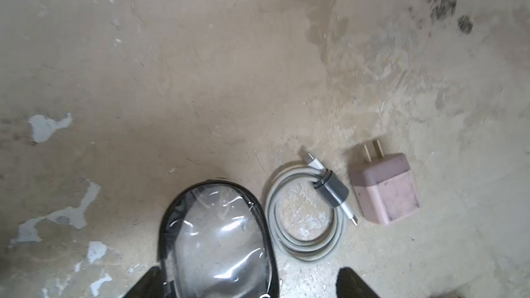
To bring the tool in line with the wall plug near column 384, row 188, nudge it right.
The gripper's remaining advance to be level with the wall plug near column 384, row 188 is 8.8 centimetres.
